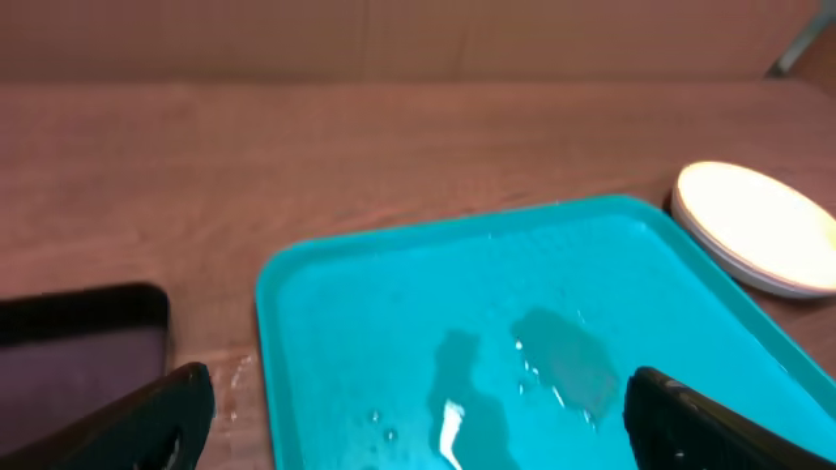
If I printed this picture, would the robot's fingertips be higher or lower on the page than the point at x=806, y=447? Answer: Higher
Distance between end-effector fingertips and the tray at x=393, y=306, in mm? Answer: Approximately 241 mm
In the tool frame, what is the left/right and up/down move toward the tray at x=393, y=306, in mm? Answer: 20 mm left and 125 mm down
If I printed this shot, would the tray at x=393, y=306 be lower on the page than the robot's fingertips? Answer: No
